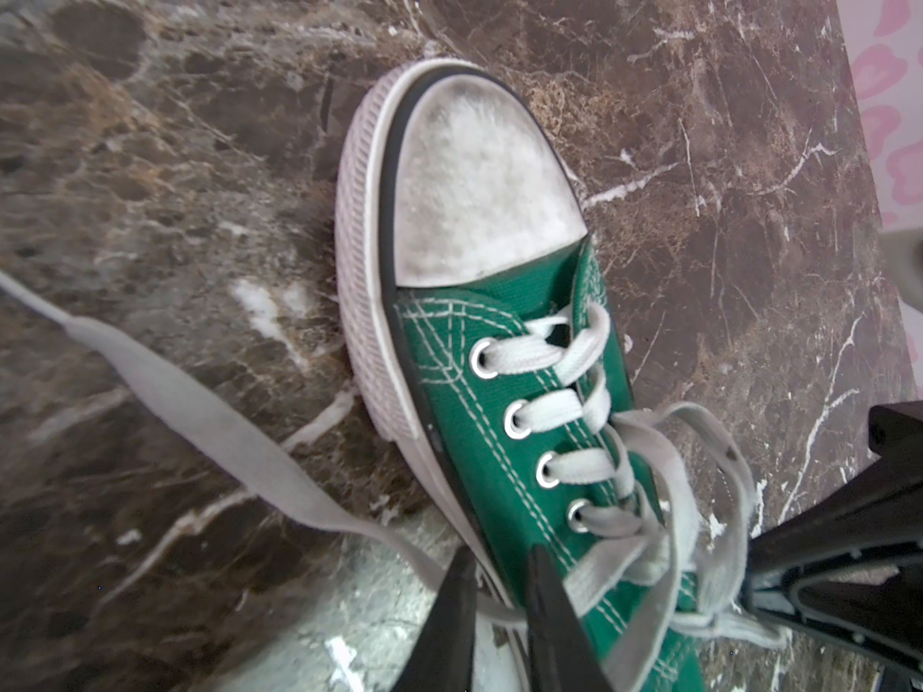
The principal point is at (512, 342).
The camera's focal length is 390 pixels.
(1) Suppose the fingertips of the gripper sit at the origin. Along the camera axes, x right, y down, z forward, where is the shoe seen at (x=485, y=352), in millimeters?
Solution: (-2, -49, 1)
